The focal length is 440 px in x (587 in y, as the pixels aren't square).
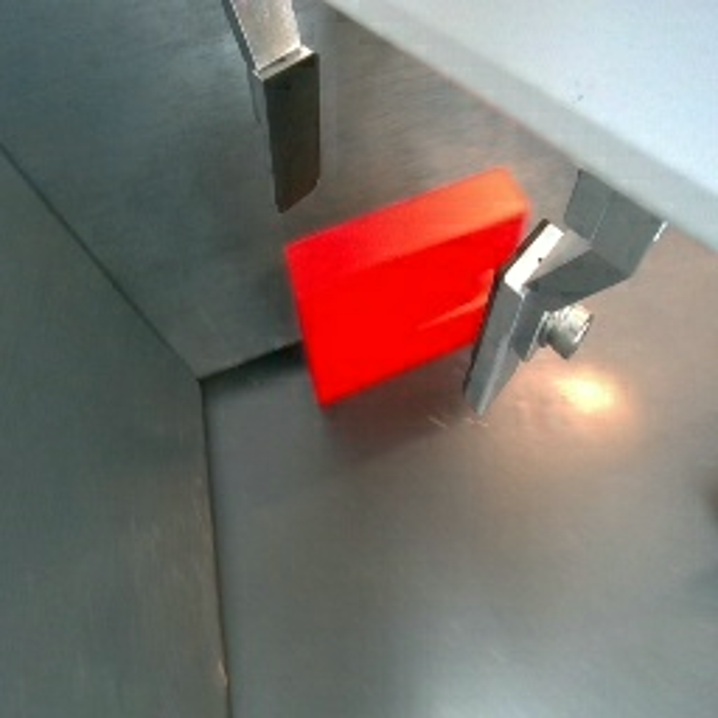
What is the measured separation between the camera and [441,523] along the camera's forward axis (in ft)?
0.629

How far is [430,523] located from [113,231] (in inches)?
7.13

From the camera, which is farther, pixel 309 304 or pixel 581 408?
pixel 581 408

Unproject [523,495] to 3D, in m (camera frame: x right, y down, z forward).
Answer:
(0.077, 0.044, 0.195)

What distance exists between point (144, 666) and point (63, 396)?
0.265ft

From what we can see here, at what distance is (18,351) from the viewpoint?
16.1 cm

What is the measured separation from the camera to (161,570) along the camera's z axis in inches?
6.45

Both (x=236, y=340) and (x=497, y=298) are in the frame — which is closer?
(x=497, y=298)

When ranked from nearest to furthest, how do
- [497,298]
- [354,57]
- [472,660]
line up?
1. [497,298]
2. [472,660]
3. [354,57]

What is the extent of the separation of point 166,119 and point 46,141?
0.180ft

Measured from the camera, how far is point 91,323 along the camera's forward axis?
190 mm

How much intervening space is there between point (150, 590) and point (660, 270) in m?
0.284

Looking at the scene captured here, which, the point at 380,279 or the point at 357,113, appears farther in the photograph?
the point at 357,113

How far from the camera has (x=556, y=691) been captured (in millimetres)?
160

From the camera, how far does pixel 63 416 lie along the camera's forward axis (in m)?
0.162

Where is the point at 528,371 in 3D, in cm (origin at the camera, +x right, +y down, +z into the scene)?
(9.1, 0.4, 22.4)

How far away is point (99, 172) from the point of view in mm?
207

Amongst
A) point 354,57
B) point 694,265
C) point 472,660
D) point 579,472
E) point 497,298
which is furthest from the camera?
point 694,265

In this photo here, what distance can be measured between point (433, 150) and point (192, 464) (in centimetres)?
16.9

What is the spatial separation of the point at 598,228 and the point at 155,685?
16.3 cm

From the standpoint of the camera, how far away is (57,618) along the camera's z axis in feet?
0.436

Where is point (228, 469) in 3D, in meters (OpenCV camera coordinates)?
(-0.058, 0.039, 0.209)

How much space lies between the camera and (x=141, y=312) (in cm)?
21.7
